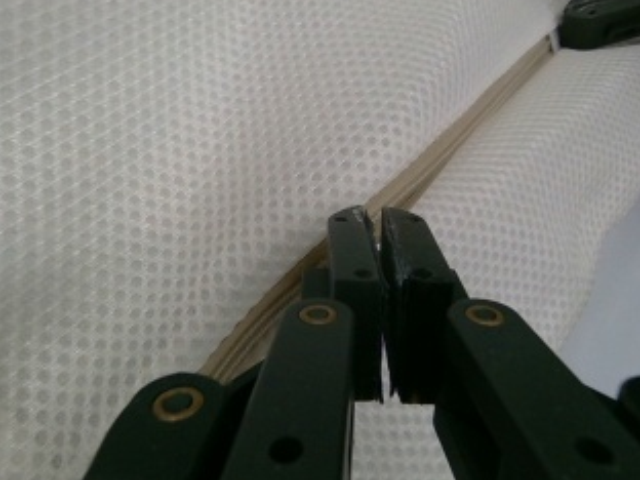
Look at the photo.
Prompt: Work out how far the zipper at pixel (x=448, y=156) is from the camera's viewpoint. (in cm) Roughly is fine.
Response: ~17 cm

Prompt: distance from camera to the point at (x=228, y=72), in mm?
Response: ~133 mm

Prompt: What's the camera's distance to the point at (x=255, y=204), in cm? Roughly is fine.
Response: ~12 cm

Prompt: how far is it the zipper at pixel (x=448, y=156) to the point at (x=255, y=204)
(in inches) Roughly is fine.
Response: ~3 in

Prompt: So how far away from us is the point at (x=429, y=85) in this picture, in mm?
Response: ~162 mm

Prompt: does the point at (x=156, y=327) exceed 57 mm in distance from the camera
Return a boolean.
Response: true

